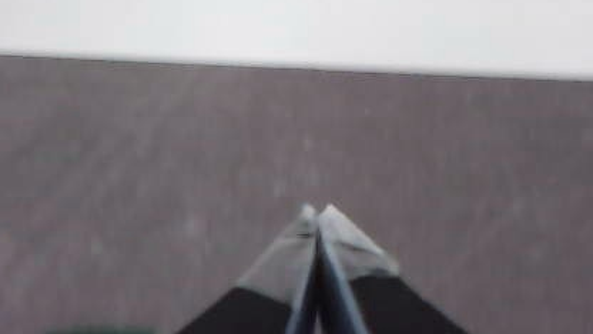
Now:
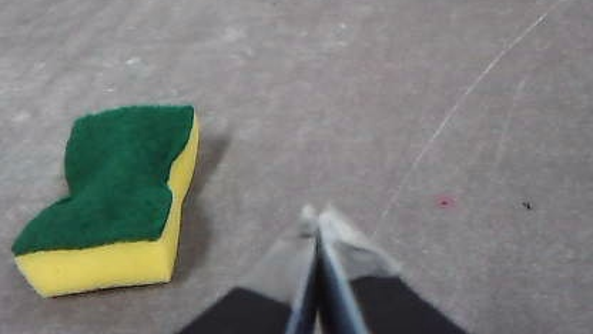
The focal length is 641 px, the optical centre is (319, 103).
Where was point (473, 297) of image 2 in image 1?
out of view
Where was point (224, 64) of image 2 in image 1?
[183, 264]
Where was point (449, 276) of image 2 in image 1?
out of view
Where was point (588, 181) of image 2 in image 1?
out of view
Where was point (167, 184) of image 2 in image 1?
out of view
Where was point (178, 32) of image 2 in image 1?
[142, 215]
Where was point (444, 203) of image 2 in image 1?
out of view
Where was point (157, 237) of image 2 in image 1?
out of view
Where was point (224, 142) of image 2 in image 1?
out of view
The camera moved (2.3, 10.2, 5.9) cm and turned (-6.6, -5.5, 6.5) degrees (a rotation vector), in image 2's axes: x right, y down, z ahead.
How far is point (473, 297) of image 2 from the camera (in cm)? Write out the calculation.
Same point in image 1: out of view, so can't triangulate
Depth ≈ 26.0 cm
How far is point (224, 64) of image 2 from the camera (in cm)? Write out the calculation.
Same point in image 1: (183, 264)
Lens distortion: small
With the camera's turn undone = (183, 264) rotated by (6.6, 5.5, -6.5) degrees = (263, 196)
Disparity in y = 196 - 64 = 132 px
Pixels from centre = 196 - 103 = 93 px
Depth = (focal length × move down - pixels from centre × move ahead) / disparity = (641 × 10.2 - 93 × 5.9) / 132 = (6538.2 - 548.7) / 132 = 5989.5 / 132 = 45.4 cm
